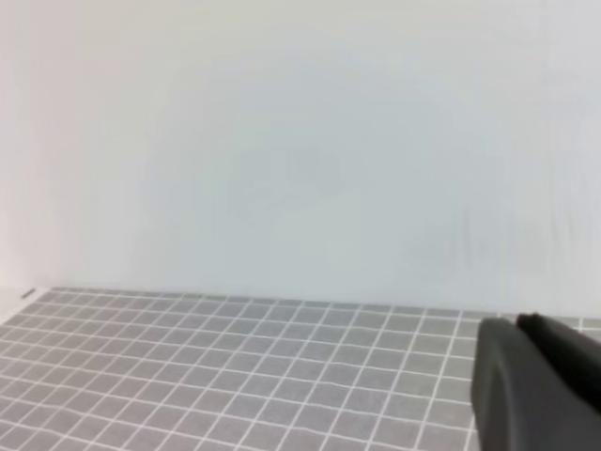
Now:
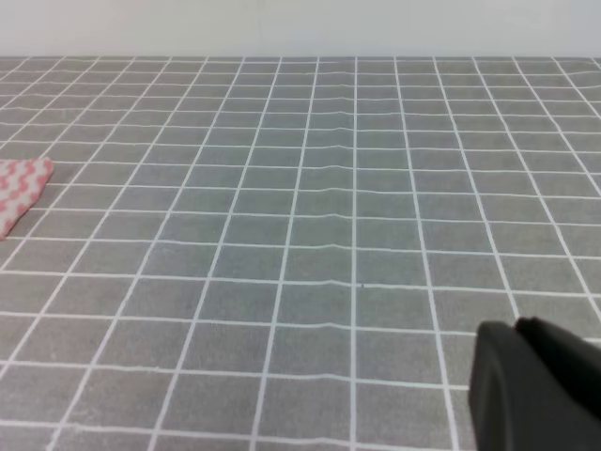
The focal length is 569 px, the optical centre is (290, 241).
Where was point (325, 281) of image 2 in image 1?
out of view
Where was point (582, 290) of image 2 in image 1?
out of view
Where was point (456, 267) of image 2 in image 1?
out of view
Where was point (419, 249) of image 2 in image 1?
out of view
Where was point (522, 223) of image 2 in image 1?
out of view
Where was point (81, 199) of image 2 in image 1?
out of view
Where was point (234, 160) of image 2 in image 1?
out of view
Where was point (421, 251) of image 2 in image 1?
out of view
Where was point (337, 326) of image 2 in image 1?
out of view
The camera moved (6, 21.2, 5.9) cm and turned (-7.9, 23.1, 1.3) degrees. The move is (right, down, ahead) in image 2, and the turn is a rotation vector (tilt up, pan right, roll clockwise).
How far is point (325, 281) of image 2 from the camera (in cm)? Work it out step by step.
Same point in image 1: out of view, so can't triangulate
Estimated depth ≈ 34.9 cm
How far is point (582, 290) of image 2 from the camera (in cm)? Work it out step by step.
Same point in image 1: out of view, so can't triangulate
Estimated depth ≈ 33.8 cm
